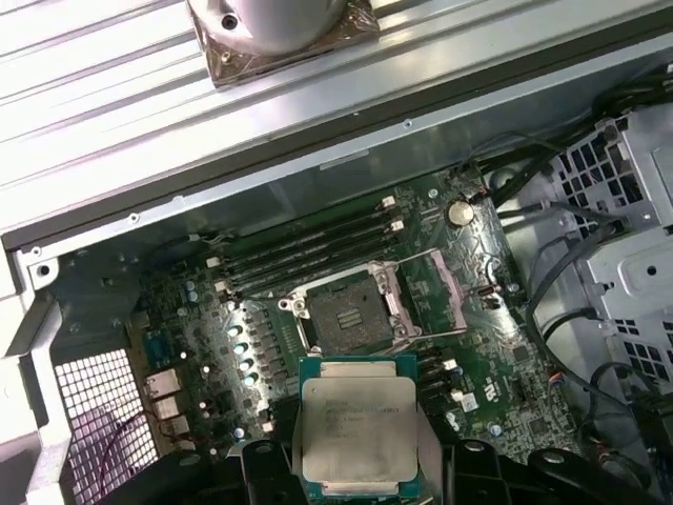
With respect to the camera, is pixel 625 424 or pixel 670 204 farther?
pixel 625 424

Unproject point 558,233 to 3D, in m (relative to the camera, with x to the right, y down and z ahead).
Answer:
(0.192, -0.021, 0.354)

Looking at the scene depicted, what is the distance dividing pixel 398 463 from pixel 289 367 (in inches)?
7.62

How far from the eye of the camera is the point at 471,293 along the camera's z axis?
1.111 feet

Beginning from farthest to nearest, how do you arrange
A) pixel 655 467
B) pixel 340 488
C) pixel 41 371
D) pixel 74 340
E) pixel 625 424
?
pixel 625 424
pixel 655 467
pixel 74 340
pixel 41 371
pixel 340 488

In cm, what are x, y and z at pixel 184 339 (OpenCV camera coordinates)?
(-12.2, 6.7, 34.0)

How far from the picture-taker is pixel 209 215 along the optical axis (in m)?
0.268

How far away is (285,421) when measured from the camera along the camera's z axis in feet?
0.451

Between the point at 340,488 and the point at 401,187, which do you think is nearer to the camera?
the point at 340,488

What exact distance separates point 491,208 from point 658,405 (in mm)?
175

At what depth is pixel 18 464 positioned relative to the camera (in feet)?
0.834

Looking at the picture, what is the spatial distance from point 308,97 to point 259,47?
0.059 m

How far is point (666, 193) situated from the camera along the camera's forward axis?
26.1cm

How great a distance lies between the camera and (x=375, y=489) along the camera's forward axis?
153 millimetres

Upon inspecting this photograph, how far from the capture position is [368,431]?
0.506 ft

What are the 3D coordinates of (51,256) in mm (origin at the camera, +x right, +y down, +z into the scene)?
(-136, 0, 199)

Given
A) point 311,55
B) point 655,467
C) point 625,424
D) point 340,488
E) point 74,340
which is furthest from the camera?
point 311,55

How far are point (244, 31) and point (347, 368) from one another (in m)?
0.311

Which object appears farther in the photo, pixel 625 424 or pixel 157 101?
pixel 157 101

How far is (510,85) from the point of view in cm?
19.8

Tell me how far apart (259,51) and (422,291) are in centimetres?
25.3

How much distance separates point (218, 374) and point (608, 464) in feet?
1.035

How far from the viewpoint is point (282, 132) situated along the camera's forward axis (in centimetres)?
38.1
